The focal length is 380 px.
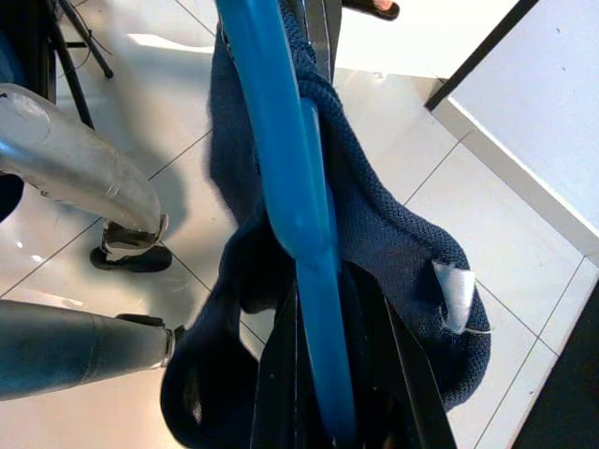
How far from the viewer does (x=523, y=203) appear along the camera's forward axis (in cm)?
109.5

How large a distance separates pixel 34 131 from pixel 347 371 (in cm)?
42.2

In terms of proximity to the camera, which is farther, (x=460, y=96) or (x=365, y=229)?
(x=460, y=96)

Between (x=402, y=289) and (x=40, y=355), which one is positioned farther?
(x=40, y=355)

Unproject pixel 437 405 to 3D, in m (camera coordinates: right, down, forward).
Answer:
(0.023, 0.031, 0.063)

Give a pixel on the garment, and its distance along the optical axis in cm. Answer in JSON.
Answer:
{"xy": [394, 234], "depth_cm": 9.4}

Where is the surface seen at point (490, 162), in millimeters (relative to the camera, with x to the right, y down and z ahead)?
(559, -162, 1099)

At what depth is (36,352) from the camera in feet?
1.047

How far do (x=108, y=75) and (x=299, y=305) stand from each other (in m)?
1.107

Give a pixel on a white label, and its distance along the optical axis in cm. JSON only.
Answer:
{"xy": [451, 295], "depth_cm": 9.2}

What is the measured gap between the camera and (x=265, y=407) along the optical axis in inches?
2.48

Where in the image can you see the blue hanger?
[281, 150]

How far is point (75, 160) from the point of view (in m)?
0.414

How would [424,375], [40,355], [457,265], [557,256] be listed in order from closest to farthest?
[424,375] → [457,265] → [40,355] → [557,256]

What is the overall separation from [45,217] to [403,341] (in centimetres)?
101.3

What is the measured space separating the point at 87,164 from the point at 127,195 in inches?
3.07

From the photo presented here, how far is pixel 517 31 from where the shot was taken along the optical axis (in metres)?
0.869

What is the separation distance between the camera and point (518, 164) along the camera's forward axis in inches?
41.06

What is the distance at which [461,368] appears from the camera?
0.099 metres

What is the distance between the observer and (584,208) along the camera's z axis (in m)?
0.994
